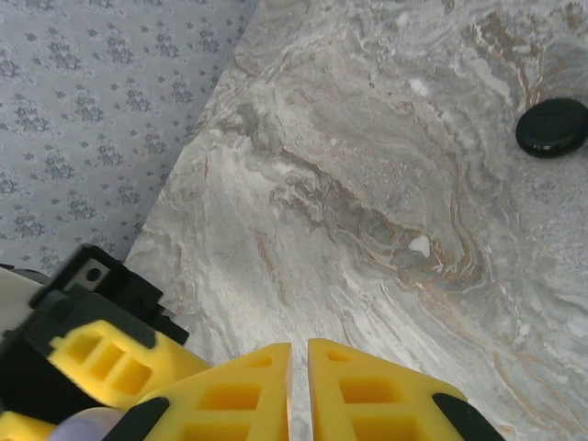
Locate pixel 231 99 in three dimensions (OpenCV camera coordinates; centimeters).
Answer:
(-11.5, -21.7, 64.2)

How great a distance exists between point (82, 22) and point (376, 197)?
1.838 feet

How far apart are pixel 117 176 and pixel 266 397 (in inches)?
28.58

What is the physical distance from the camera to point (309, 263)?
409 millimetres

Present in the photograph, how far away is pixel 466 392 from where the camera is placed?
0.889 feet

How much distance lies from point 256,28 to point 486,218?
22.18 inches

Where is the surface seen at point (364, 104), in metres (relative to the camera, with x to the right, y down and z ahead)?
(0.084, -0.141, 0.433)

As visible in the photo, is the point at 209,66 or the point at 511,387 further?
the point at 209,66

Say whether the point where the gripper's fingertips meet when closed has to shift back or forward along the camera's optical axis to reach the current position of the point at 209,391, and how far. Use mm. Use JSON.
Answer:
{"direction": "back", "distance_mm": 23}

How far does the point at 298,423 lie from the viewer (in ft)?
1.158

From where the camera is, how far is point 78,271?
0.157 m

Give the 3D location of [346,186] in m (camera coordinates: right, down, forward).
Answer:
(0.059, -0.040, 0.410)

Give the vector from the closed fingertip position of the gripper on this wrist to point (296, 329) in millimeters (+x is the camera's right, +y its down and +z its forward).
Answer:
(0, 83, 298)

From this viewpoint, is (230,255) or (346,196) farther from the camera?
(230,255)

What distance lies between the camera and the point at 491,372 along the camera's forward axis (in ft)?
0.870

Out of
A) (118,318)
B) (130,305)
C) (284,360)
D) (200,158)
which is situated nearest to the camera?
(284,360)

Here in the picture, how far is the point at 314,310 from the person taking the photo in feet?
1.258

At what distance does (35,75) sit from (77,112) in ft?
0.250

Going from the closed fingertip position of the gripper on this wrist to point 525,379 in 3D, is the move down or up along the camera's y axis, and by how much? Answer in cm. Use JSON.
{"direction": "down", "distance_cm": 7.7}

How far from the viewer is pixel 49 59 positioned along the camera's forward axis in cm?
56.7

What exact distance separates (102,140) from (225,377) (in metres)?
0.699

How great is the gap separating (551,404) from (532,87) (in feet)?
0.832

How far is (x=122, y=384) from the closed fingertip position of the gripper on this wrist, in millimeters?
62

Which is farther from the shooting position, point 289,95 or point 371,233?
point 289,95

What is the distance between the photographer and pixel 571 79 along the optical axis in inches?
11.57

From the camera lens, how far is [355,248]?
0.376m

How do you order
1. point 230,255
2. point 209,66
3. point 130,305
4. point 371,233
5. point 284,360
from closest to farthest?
point 284,360
point 130,305
point 371,233
point 230,255
point 209,66
